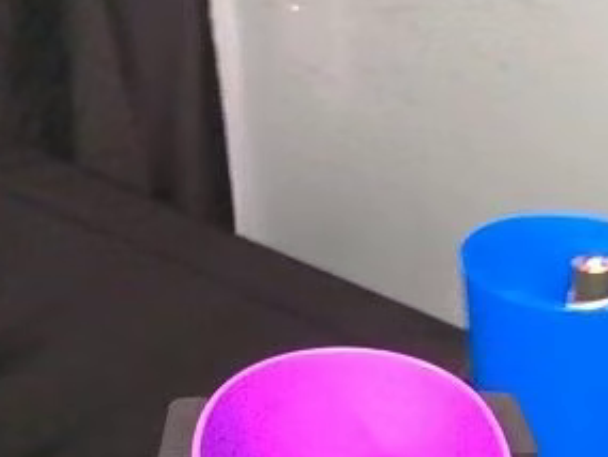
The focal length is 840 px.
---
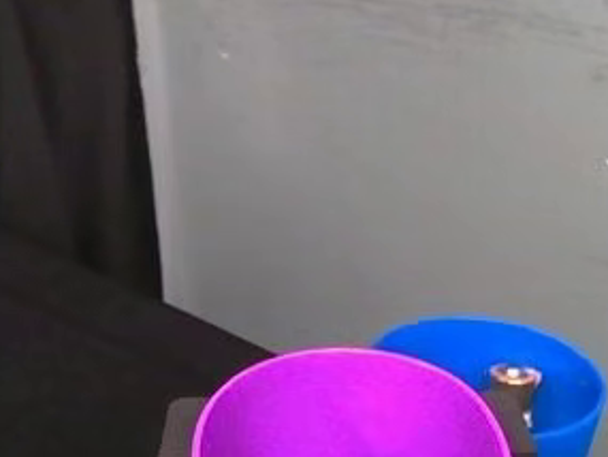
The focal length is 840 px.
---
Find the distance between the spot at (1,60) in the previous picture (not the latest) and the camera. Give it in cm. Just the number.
83.4

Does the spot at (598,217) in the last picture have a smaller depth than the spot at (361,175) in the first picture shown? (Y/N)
Y

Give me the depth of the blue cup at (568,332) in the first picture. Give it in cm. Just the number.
22.9

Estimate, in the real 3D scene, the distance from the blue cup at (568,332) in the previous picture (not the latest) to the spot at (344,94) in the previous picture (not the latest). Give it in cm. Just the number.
69.1

